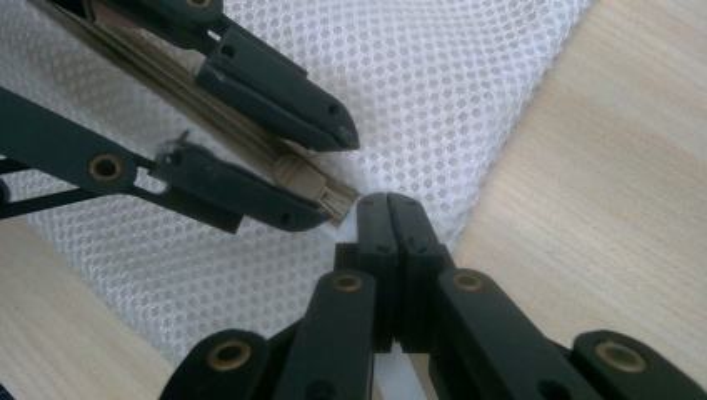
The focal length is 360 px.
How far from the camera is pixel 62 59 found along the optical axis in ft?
0.424

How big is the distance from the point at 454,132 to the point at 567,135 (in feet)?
0.118

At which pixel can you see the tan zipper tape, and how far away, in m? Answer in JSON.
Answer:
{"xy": [207, 107], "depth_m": 0.123}

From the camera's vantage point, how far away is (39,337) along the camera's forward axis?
12.7 cm

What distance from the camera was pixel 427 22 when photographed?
123 millimetres

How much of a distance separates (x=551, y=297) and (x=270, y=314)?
82 mm

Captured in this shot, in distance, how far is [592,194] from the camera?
0.360 ft

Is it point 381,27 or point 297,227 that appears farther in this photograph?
point 381,27

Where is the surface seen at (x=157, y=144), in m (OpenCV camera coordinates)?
(-0.069, -0.020, 0.127)

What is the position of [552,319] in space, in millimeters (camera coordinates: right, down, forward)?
(59, 35, 106)

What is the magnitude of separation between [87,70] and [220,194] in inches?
3.72

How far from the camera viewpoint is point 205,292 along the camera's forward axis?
0.116m

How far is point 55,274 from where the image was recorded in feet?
0.427

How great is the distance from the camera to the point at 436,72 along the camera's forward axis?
11.7 centimetres

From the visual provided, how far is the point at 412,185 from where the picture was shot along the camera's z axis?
11.2cm

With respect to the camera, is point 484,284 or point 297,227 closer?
point 484,284

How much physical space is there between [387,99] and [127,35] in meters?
0.096

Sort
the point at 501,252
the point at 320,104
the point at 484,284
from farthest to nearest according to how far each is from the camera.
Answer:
the point at 501,252 > the point at 320,104 > the point at 484,284
